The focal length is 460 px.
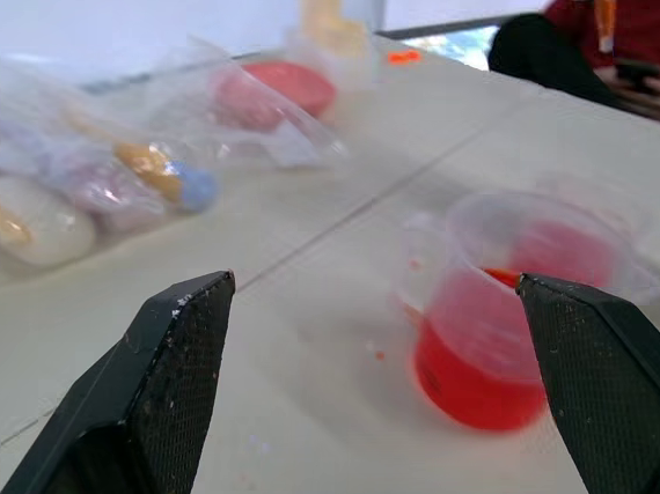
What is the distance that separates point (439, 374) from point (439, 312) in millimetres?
34

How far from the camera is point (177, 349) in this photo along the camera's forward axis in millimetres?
70

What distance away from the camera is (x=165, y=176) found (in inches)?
13.86

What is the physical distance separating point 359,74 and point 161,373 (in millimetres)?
542

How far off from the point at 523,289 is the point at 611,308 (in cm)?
3.1

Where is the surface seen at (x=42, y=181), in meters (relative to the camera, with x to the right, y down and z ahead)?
(-0.190, -0.044, 0.301)

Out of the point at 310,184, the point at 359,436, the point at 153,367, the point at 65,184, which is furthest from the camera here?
the point at 310,184

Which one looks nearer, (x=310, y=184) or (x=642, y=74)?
(x=310, y=184)

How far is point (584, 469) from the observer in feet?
0.25

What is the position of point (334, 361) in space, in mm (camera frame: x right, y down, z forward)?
(2, 69, 276)

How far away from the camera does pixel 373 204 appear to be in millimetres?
417

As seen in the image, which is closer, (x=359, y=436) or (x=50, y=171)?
(x=359, y=436)

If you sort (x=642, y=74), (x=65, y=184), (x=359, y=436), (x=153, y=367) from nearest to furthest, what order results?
(x=153, y=367) → (x=359, y=436) → (x=65, y=184) → (x=642, y=74)

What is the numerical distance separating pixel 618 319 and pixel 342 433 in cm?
19.4

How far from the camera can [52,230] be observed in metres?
0.29

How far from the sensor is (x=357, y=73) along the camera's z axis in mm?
551

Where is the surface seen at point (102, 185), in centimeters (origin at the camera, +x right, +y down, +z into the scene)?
(-15.7, -4.2, 31.6)

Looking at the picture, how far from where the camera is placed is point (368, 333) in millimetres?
295

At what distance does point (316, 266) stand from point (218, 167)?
0.13m

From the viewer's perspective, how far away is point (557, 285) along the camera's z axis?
0.09 m

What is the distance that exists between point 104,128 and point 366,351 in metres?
0.28

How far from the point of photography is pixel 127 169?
0.34 metres

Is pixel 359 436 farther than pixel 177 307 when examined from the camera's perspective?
Yes
